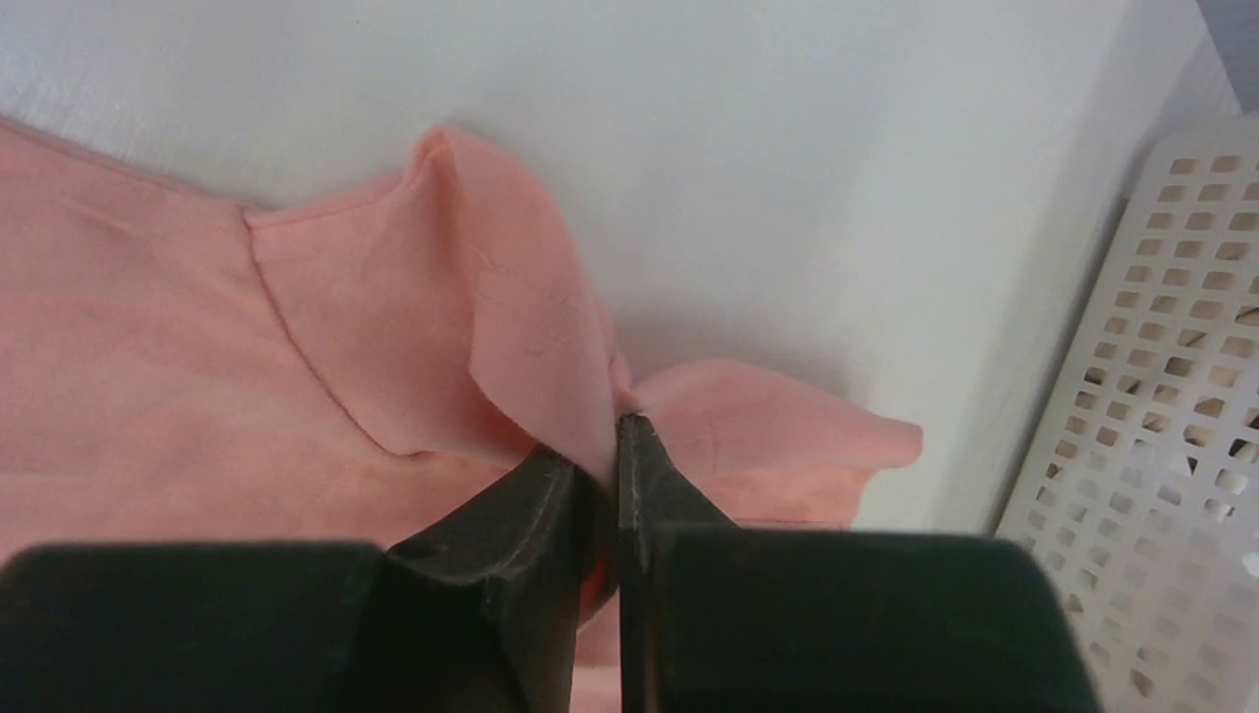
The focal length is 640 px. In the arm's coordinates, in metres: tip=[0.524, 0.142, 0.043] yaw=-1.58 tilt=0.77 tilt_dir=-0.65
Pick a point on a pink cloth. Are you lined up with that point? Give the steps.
Pink cloth: at (521, 329)
Spot straight below the gripper: (561, 402)
Offset right in the image ≈ -0.012 m
Offset up in the image ≈ 0.023 m
Image right, in the arm's axes = (cos(yaw), sin(yaw)) = (cos(-1.58), sin(-1.58)) = (-0.009, -1.000)
Image up, in the arm's axes = (-sin(yaw), cos(yaw)) = (1.000, -0.009)
Move = offset right × image right + offset up × image up = -0.012 × (-0.009, -1.000) + 0.023 × (1.000, -0.009) = (0.023, 0.012) m
New position = tip + move = (0.524, 0.142) + (0.023, 0.012) = (0.547, 0.154) m
Length of the move = √(0.023² + 0.012²) = 0.026 m
Lined up (within 0.02 m)? 0.026 ≥ 0.02, so no
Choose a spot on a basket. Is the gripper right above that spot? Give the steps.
Basket: at (1160, 418)
Spot straight below the gripper: (561, 402)
Offset right in the image ≈ 0.218 m
Offset up in the image ≈ -0.032 m
Image right, in the arm's axes = (cos(yaw), sin(yaw)) = (cos(-1.58), sin(-1.58)) = (-0.009, -1.000)
Image up, in the arm's axes = (-sin(yaw), cos(yaw)) = (1.000, -0.009)
Move = offset right × image right + offset up × image up = 0.218 × (-0.009, -1.000) + (-0.032) × (1.000, -0.009) = (-0.034, -0.218) m
New position = tip + move = (0.524, 0.142) + (-0.034, -0.218) = (0.490, -0.076) m
Length of the move = √((-0.034)² + (-0.218)²) = 0.221 m
Lined up (within 0.02 m)? 0.221 ≥ 0.02, so no
